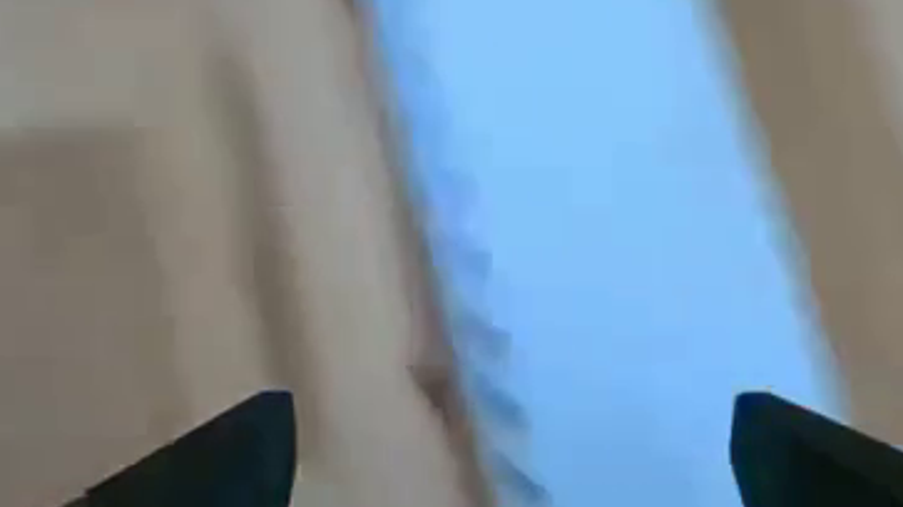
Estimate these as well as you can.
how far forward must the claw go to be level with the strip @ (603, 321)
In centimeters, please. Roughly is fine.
6 cm.
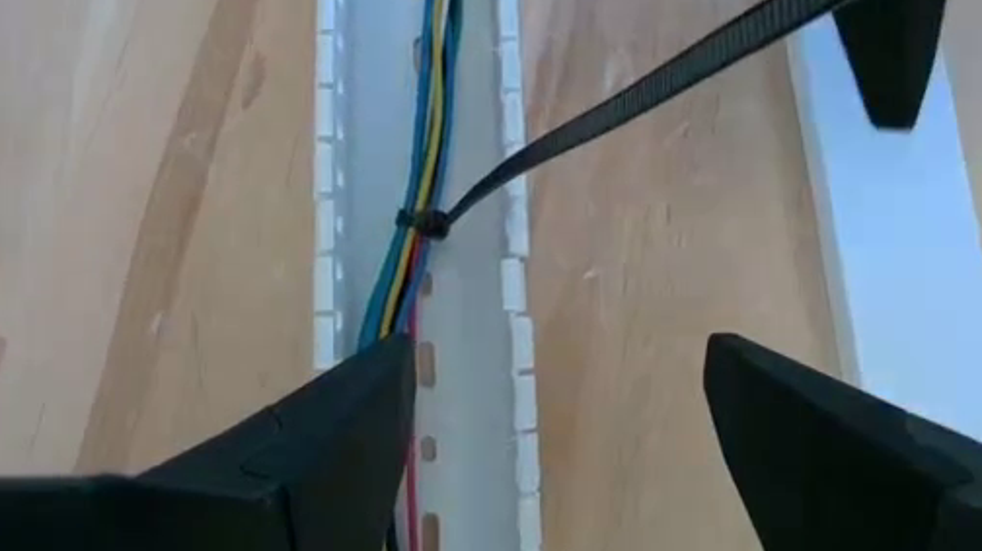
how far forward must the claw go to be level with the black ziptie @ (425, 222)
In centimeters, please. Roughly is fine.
9 cm.
